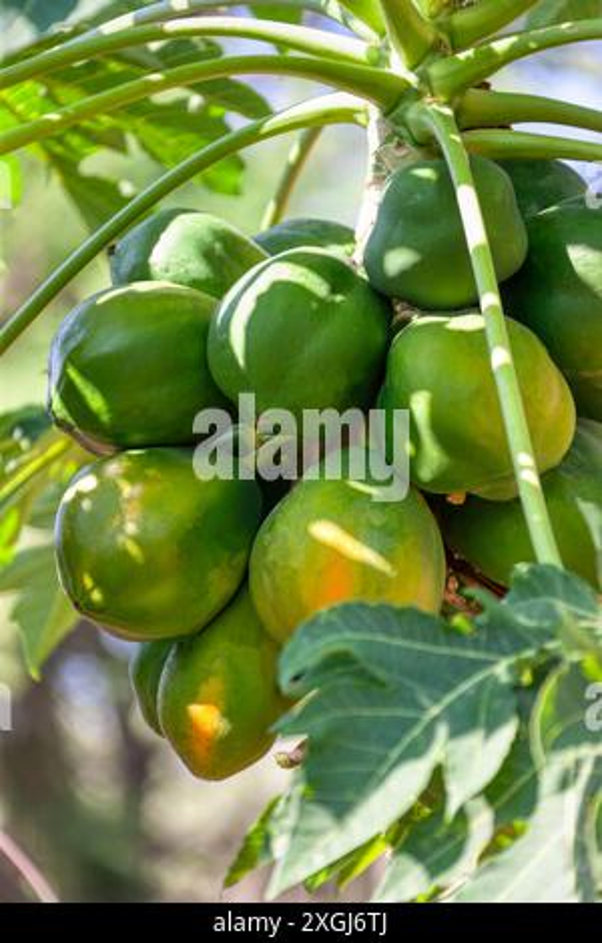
> I'm wondering whether the unripe papaya near (153, 542) is less wide than 0.06 meters. Reply YES or NO.
NO
> Distance from the papaya stem near (496, 334) to the ripening papaya with orange patch near (221, 693)?
0.36 meters
